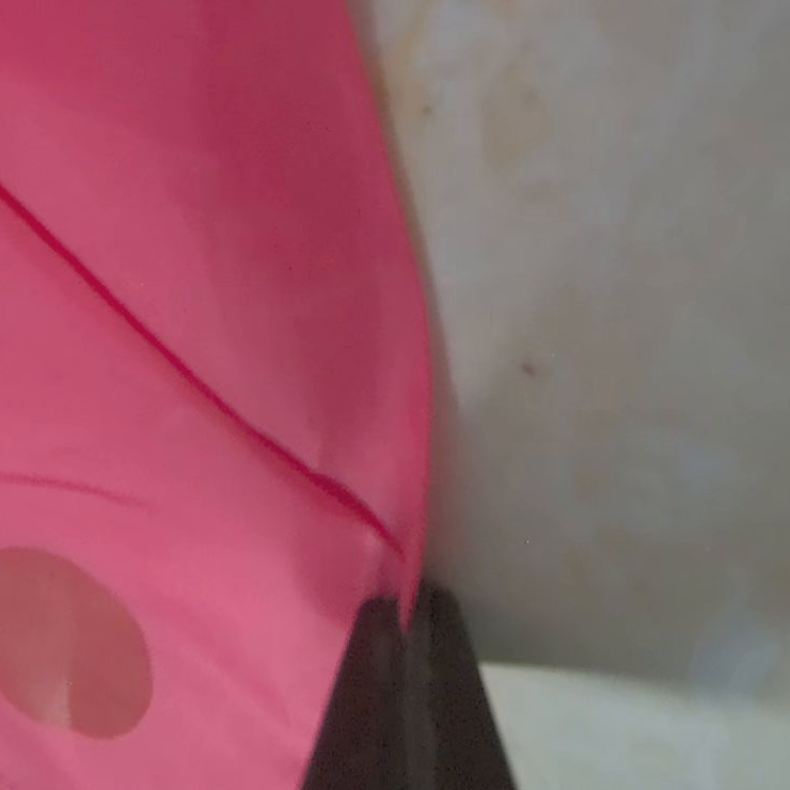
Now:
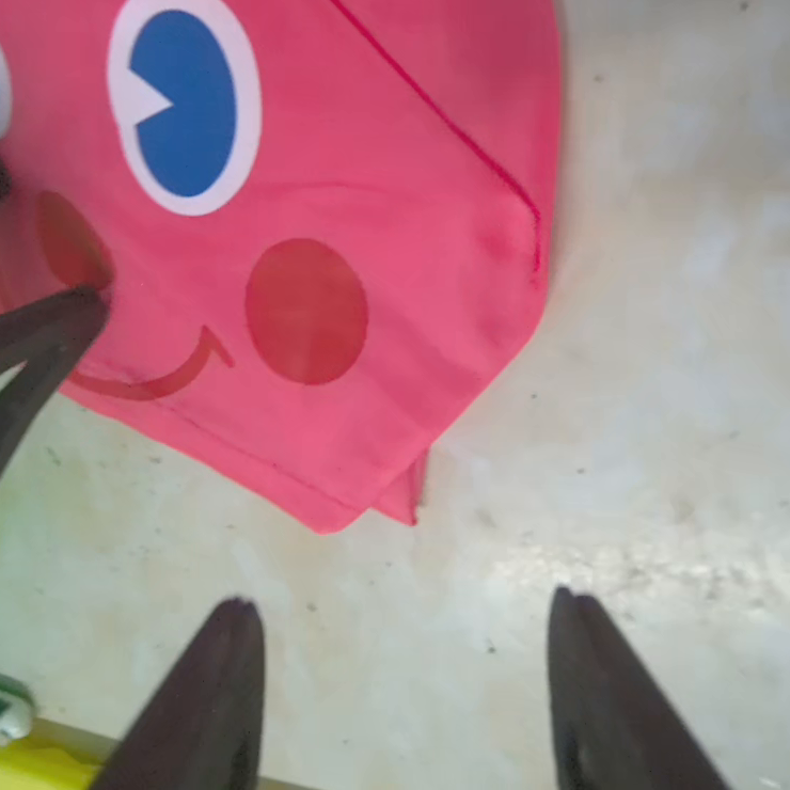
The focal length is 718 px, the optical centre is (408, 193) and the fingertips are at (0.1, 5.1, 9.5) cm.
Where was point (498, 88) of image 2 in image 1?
[325, 378]
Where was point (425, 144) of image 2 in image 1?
[205, 450]
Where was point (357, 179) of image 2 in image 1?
[104, 485]
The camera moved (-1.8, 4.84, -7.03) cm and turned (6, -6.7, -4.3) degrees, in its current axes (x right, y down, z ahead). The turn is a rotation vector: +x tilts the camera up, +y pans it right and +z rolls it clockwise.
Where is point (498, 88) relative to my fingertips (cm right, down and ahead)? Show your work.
Match in image 1: (325, 378)
Lens distortion: small
With the camera's turn undone = (325, 378) rotated by (-6, 6.7, 4.3) degrees = (391, 455)
Parallax in y = 455 - 88 = 367 px
Pixels from centre = 455 - 193 = 262 px
Depth = (focal length × move down - pixels from centre × move ahead) / parallax = (718 × 4.84 - 262 × (-7.03)) / 367 = (3475.12 - (-1841.86)) / 367 = 5316.98 / 367 = 14.5 cm
Right of the camera = (x - centre x) × depth / focal length = (498 - 408) × 14.5 / 718 = 1.8 cm
Down from the camera = (y - centre y) × depth / focal length = (88 - 193) × 14.5 / 718 = -2.1 cm
Offset = (right, down, depth) - fingertips = (1.8, -2.1, 14.5) - (0.1, 5.1, 9.5) = (1.7, -7.2, 5.0) cm
Between the fingers? no
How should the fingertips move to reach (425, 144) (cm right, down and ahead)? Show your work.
Match in image 1: (205, 450)
Lens distortion: small
With the camera's turn undone = (205, 450) rotated by (-6, 6.7, 4.3) degrees = (265, 516)
Parallax in y = 516 - 144 = 372 px
Pixels from centre = 516 - 193 = 323 px
Depth = (focal length × move down - pixels from centre × move ahead) / parallax = (718 × 4.84 - 323 × (-7.03)) / 372 = (3475.12 - (-2270.69)) / 372 = 5745.81 / 372 = 15.4 cm
Right of the camera = (x - centre x) × depth / focal length = (425 - 408) × 15.4 / 718 = 0.4 cm
Down from the camera = (y - centre y) × depth / focal length = (144 - 193) × 15.4 / 718 = -1.1 cm
Offset = (right, down, depth) - fingertips = (0.4, -1.1, 15.4) - (0.1, 5.1, 9.5) = (0.3, -6.2, 5.9) cm
Between the fingers? no
